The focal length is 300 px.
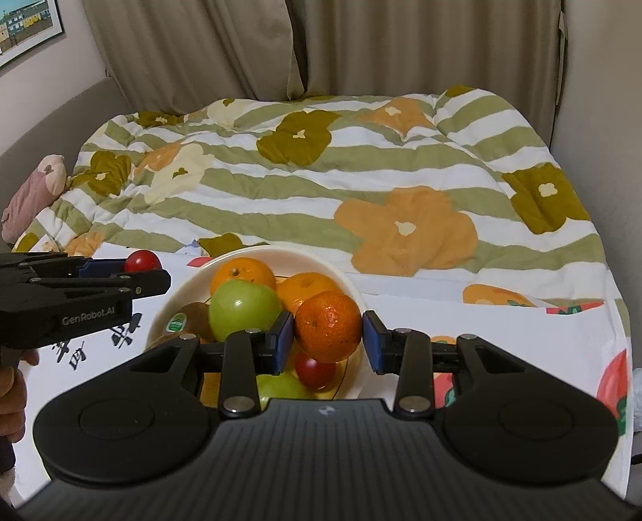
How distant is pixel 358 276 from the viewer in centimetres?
31.4

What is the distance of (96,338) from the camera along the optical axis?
0.901 ft

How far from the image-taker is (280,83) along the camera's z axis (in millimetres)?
1021

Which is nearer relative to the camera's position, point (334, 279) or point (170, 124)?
point (334, 279)

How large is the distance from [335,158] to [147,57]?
1230 millimetres

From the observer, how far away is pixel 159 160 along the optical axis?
3.042 feet

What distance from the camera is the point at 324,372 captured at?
0.201 meters

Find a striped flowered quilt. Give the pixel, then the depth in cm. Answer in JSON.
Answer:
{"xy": [321, 168], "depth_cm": 74.0}

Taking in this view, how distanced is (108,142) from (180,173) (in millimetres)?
554

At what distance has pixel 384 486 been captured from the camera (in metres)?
0.035

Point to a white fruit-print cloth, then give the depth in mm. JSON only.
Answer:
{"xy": [502, 321], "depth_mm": 232}

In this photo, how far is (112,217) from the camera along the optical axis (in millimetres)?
795

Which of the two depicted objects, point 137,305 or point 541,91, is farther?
point 541,91

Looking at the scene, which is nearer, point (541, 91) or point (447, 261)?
point (447, 261)

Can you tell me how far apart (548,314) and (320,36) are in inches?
43.79

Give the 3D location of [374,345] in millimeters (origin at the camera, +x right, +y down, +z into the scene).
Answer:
(19, 38, 109)

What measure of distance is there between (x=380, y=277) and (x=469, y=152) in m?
0.523

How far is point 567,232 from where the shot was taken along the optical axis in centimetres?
44.0

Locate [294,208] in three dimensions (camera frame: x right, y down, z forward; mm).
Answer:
(-66, -83, 650)

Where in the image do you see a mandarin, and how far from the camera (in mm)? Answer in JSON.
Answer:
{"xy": [328, 326], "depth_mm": 129}
